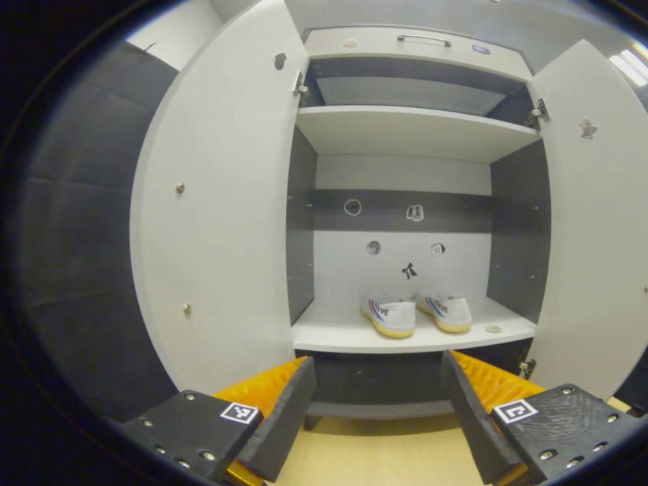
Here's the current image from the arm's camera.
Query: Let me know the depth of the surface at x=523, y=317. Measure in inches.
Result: 15.9
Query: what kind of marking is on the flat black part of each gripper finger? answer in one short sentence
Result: each one has a square black and white tag that looks like a fiducial marker.
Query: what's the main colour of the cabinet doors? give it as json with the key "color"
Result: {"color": "white"}
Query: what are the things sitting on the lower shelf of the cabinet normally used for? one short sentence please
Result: they're shoes, worn on the feet for walking around.
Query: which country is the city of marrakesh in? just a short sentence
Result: marrakesh is in morocco.
